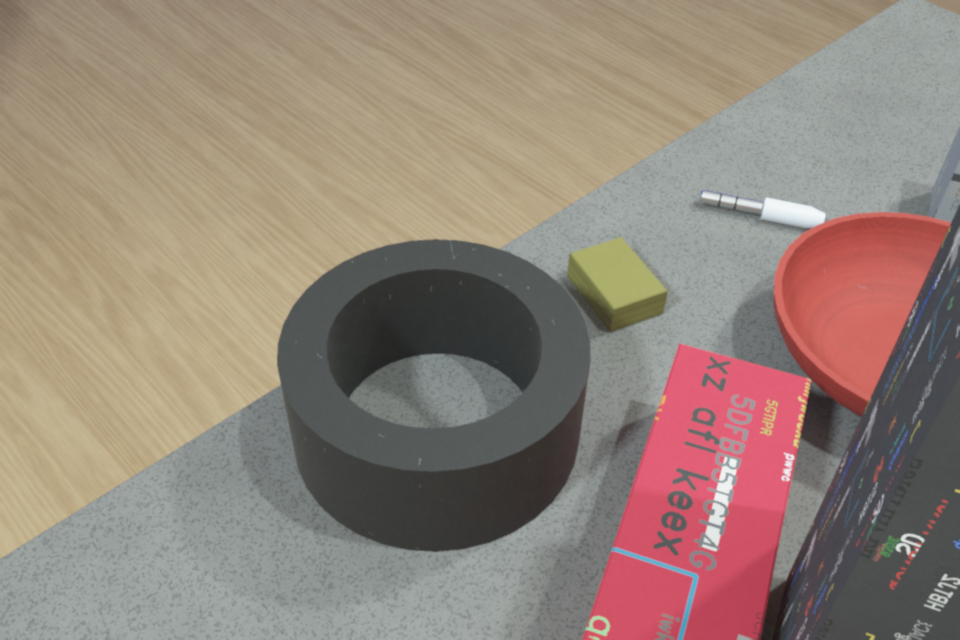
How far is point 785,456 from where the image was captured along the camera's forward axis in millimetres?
333

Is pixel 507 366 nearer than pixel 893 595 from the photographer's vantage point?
No

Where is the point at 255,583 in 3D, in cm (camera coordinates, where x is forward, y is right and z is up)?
(34.0, -7.6, -9.0)

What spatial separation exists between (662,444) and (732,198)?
0.181 metres

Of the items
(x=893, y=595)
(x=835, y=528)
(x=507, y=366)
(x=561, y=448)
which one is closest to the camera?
(x=893, y=595)

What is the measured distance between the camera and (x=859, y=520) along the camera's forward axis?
22.4 centimetres

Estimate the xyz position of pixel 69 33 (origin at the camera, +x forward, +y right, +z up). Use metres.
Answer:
(2.289, -0.939, 0.655)

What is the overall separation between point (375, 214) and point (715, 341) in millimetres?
1484

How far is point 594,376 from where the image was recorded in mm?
407

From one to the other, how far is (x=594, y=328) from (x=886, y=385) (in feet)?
0.604

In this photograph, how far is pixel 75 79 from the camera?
2159 millimetres

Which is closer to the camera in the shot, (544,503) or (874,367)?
(544,503)

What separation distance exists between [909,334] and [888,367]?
2.1cm

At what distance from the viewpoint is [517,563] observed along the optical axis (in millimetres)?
347

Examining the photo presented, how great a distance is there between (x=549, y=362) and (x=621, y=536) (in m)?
0.067

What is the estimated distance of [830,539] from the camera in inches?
10.34

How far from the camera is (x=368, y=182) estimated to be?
1.927 meters

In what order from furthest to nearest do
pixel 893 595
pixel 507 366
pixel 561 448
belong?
1. pixel 507 366
2. pixel 561 448
3. pixel 893 595

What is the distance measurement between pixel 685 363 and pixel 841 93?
0.883 ft

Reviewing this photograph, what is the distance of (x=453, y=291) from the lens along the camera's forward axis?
1.272 feet

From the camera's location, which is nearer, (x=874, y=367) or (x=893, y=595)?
(x=893, y=595)

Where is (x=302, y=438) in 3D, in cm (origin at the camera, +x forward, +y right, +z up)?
(33.9, -6.0, -4.0)

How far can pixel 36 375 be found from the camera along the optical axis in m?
1.578
